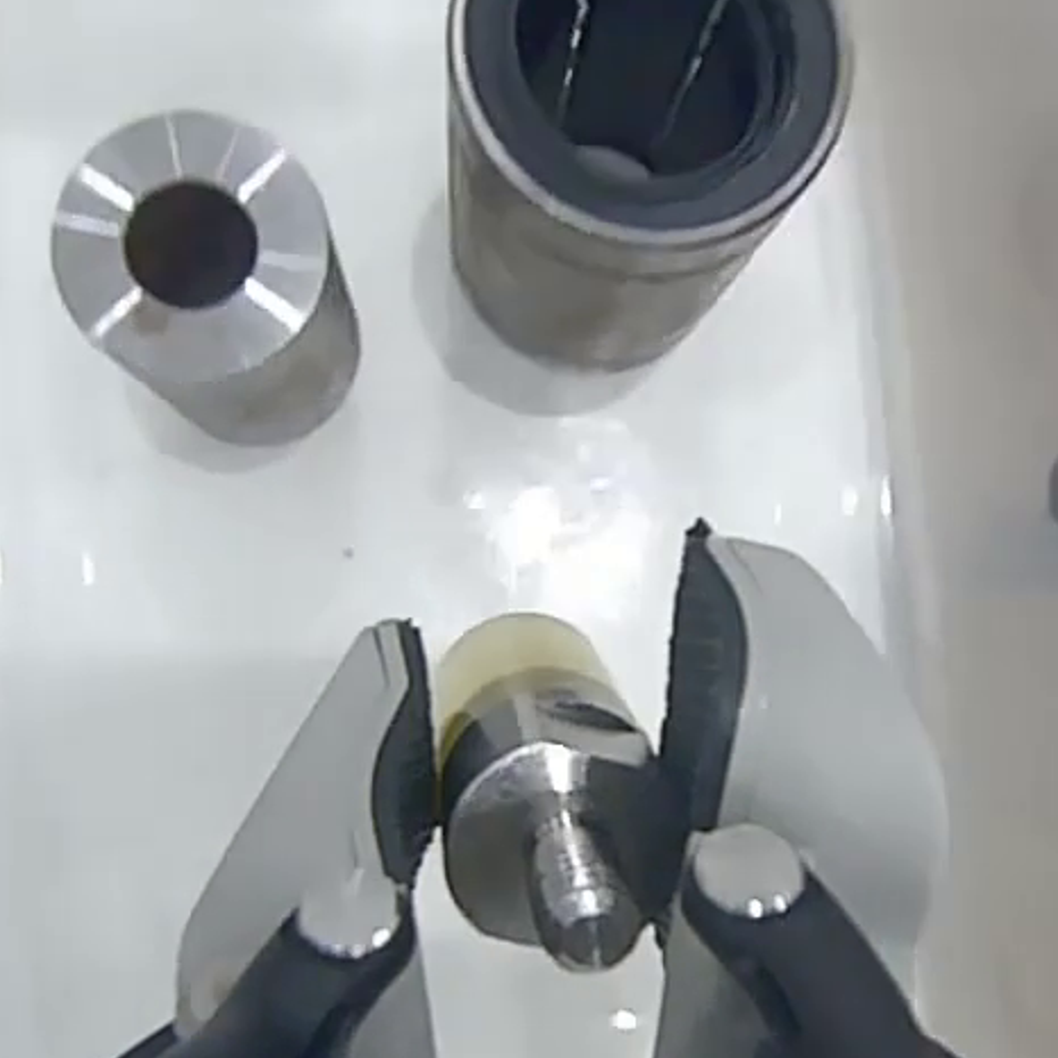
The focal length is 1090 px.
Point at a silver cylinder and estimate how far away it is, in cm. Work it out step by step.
Location: (198, 259)
Endpoints: (134, 374), (302, 169)
Apparent size = sqrt((302 - 134)^2 + (374 - 169)^2) = 265 px
True size ≈ 3.7 cm
Depth = focal length * true size / apparent size = 1090 * 3.7 / 265 = 15.2 cm
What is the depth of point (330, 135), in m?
0.20
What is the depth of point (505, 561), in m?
0.20
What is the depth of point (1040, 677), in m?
0.17
